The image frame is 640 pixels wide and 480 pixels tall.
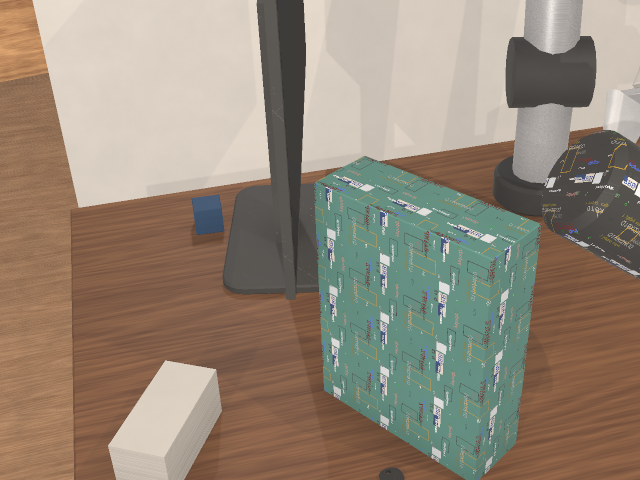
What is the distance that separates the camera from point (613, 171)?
57.3 centimetres

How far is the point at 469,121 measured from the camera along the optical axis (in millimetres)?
1406

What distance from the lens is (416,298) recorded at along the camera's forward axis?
0.62 meters

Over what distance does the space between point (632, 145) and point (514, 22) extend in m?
0.80

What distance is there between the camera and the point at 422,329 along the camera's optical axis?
0.63 meters

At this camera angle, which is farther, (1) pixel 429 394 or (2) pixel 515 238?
(1) pixel 429 394

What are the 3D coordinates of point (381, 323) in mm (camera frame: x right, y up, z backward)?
(48, -65, -663)

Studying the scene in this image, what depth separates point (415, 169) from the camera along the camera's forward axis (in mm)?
1108

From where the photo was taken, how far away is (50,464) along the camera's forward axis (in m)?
1.60

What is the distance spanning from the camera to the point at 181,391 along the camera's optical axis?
2.297ft

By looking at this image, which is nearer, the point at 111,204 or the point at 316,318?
the point at 316,318

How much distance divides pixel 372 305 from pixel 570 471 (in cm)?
20.5

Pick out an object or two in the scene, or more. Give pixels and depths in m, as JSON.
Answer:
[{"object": "block", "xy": [167, 424], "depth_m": 0.669}, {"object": "monitor", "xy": [254, 203], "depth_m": 1.030}]

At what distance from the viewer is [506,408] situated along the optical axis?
2.162 ft

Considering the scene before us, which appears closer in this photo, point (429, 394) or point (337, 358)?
point (429, 394)

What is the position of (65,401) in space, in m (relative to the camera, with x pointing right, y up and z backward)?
(-0.517, -0.328, -1.739)

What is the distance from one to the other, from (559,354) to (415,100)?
660 mm

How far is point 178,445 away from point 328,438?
128 millimetres
